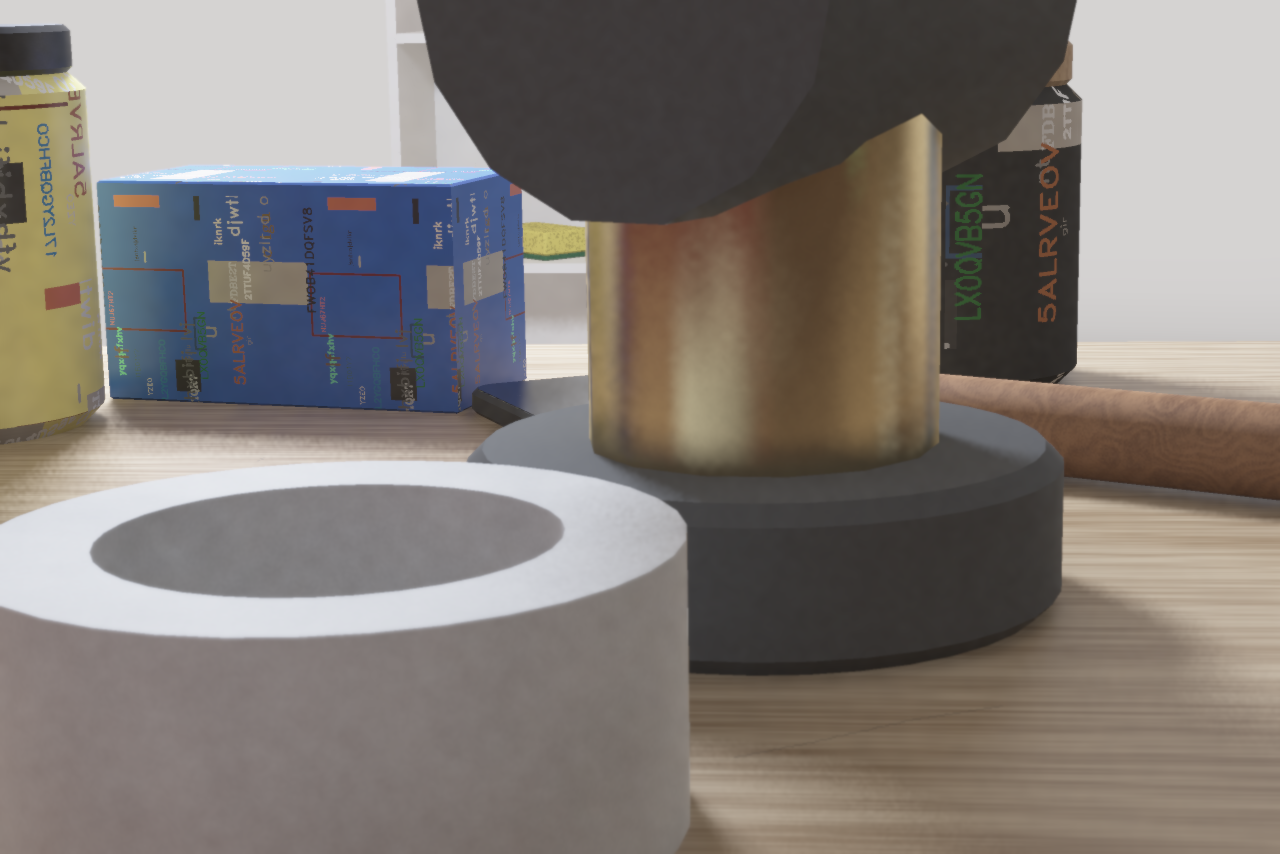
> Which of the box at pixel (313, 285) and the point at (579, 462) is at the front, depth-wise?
point at (579, 462)
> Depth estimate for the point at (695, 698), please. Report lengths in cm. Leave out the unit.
43
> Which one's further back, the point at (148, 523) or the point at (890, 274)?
point at (890, 274)
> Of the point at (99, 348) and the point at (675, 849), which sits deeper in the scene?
point at (99, 348)
